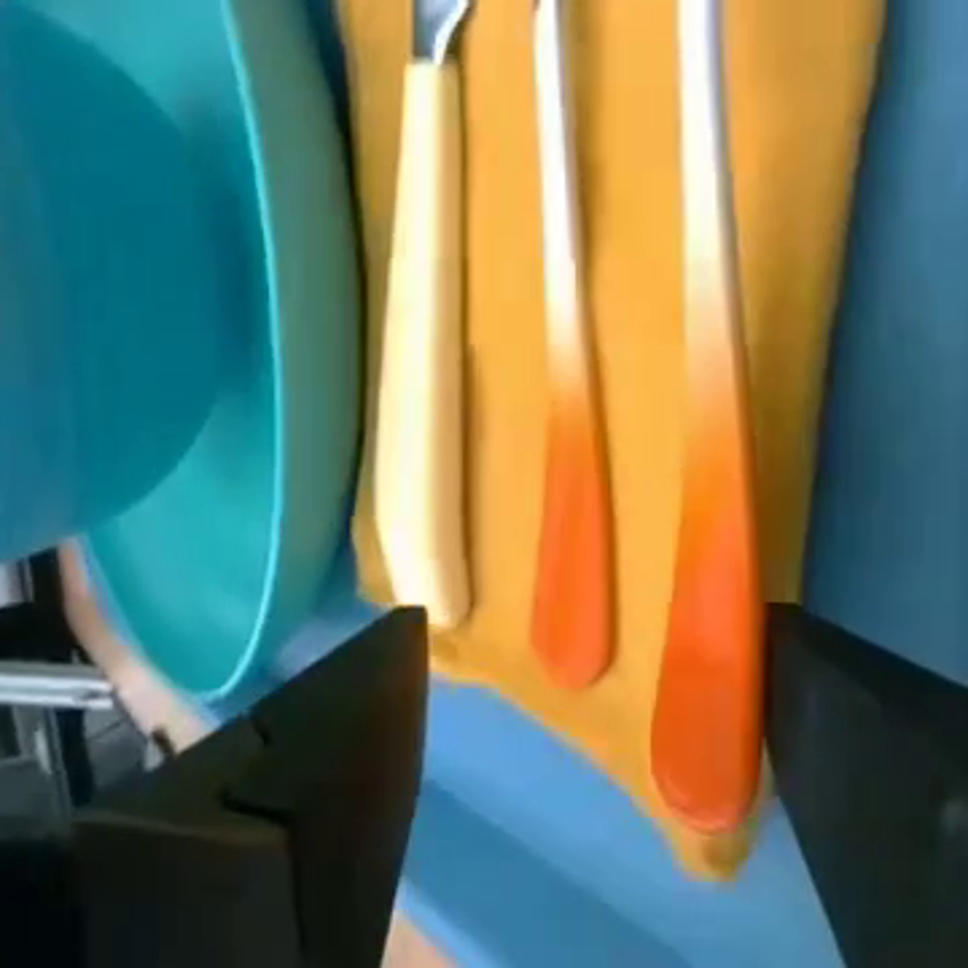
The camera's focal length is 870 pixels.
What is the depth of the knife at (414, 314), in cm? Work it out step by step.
Real size ≈ 1.5 cm
Endpoints: (385, 314), (461, 314)
Size in the image = 461 - 385 = 76 px
Depth = focal length · real size / size in the image = 870 · 1.5 / 76 = 17.2 cm
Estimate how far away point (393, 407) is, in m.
0.174
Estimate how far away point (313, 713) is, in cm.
7.4
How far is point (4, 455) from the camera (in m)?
0.183
